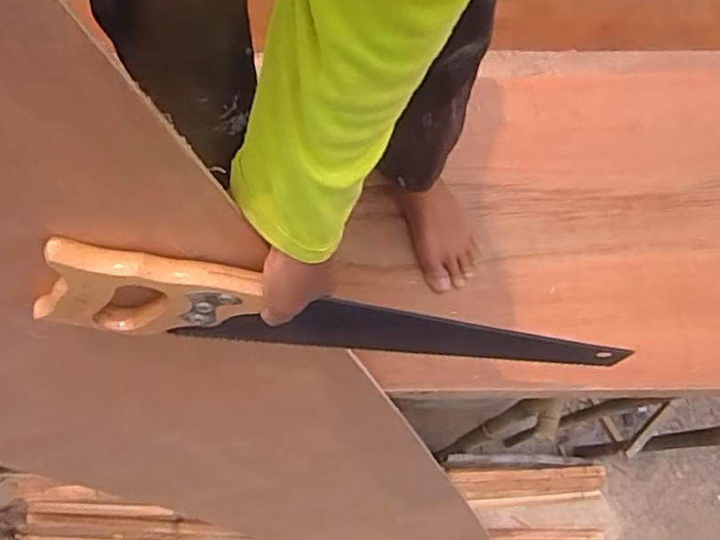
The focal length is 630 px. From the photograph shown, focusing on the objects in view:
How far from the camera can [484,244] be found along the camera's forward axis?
912 millimetres

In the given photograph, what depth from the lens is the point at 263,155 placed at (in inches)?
15.97

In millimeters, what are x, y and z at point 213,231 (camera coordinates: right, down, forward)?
(-109, -29, 470)

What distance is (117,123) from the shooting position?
14.08 inches

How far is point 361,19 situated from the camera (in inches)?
11.60

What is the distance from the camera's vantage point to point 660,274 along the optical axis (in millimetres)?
896

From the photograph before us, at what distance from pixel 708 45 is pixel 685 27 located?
0.056 meters

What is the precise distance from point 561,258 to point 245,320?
1.703ft

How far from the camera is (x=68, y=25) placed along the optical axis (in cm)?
30.1

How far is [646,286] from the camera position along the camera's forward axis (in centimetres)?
89.1

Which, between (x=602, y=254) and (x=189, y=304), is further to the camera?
(x=602, y=254)

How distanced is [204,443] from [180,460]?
4.31 inches

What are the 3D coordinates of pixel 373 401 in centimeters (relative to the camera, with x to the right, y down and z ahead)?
(1.9, 18.0, 85.7)

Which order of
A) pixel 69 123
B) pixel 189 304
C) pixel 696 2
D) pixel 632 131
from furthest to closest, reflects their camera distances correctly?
pixel 696 2, pixel 632 131, pixel 189 304, pixel 69 123

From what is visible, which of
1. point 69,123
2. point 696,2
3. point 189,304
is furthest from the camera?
point 696,2

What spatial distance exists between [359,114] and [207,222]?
17.3cm

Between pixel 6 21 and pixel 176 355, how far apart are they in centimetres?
44.9

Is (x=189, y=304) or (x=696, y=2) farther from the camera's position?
(x=696, y=2)

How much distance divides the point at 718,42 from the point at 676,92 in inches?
7.75

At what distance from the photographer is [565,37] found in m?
1.174

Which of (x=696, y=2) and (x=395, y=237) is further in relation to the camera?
(x=696, y=2)

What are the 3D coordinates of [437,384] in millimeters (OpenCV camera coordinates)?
(100, 147, 811)

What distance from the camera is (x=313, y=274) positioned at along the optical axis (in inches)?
18.69
